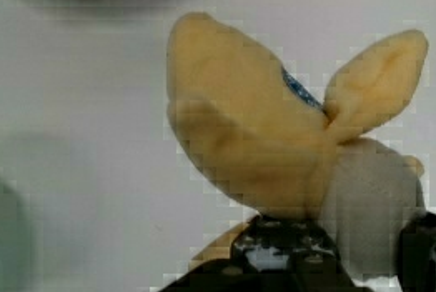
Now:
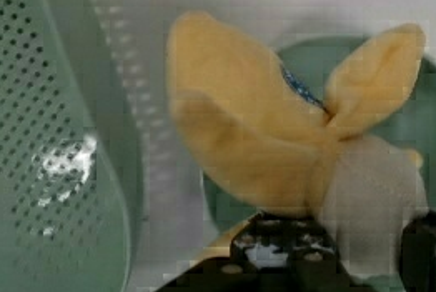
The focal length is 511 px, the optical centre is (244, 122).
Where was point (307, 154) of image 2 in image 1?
moved
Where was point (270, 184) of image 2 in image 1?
moved
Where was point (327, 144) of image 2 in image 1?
moved
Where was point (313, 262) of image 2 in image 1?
on the gripper
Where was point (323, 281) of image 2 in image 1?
on the gripper
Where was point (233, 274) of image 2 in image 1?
on the gripper
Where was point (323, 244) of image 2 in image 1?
on the gripper
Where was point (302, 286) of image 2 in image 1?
on the gripper
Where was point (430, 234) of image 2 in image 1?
on the gripper
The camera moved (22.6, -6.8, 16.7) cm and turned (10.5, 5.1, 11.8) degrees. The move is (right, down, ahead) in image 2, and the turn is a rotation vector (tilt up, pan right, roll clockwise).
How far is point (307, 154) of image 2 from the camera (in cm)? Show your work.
In image 1: it moved, so can't triangulate
Estimated depth ≈ 15.1 cm
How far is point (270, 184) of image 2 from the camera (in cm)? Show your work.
In image 1: it moved, so can't triangulate
Estimated depth ≈ 15.1 cm
